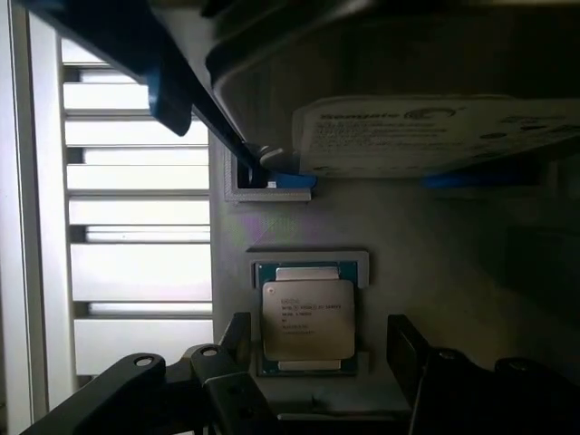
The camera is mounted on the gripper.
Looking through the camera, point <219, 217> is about 6.8in away.
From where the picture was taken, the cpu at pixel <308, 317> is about 6.4in away.
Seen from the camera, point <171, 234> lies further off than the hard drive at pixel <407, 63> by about 5.6in.
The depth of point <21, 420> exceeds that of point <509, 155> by 3.3in.
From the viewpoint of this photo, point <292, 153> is 3.8in away.
